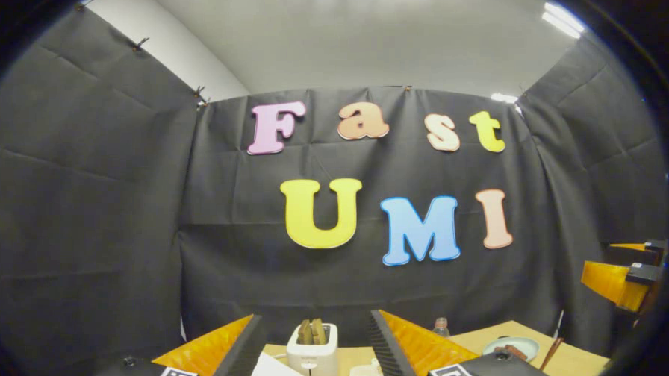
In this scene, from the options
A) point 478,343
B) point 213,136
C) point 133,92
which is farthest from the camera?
point 213,136

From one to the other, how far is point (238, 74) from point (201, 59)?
2.695 feet

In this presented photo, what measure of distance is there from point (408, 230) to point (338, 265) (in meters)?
0.33

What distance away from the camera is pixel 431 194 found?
3.227 ft

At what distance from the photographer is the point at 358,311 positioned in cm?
82.3

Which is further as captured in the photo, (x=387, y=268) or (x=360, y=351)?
(x=387, y=268)

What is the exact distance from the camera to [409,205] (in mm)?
971

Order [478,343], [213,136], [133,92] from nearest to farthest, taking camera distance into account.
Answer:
[478,343] → [133,92] → [213,136]

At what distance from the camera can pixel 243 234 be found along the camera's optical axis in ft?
3.10

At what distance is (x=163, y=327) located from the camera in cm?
65.9

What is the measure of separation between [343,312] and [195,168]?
1051mm

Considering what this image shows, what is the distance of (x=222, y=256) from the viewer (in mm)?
910

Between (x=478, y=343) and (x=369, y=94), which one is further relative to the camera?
(x=369, y=94)

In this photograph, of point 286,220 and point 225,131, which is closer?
point 286,220

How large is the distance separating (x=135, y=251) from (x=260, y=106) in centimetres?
103.1

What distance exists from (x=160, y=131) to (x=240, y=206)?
0.60 metres

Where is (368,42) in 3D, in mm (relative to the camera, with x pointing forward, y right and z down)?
(2229, 425, -1897)

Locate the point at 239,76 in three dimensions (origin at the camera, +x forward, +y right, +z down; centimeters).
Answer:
(307.6, -138.5, -198.2)

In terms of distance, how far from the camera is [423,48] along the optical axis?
2136mm

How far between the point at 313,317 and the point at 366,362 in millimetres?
314

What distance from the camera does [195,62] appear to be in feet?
7.00

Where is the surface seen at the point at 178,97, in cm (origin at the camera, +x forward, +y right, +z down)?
(103.5, -84.5, -60.7)

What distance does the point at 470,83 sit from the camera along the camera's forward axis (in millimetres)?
2452
